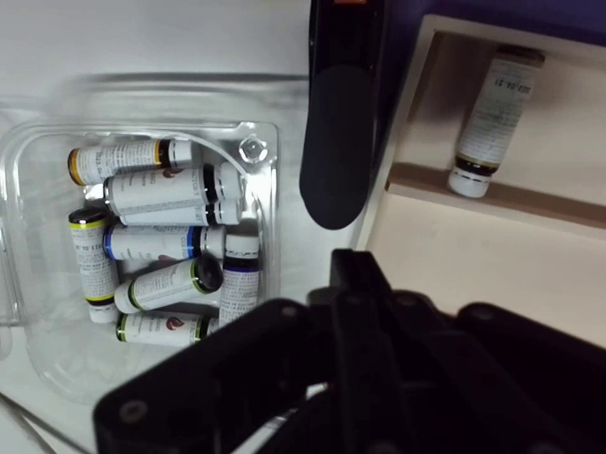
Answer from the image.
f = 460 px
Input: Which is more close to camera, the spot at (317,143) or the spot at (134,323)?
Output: the spot at (317,143)
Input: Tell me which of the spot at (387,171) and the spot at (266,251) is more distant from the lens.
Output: the spot at (266,251)
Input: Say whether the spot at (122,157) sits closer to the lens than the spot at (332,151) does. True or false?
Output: false
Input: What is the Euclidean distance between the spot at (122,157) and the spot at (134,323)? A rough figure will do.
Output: 5 inches
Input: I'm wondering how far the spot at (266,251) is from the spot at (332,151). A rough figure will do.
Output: 4 inches
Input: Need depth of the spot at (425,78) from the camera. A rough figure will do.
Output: 10 inches
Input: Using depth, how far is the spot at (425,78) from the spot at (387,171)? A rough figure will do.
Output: 2 inches
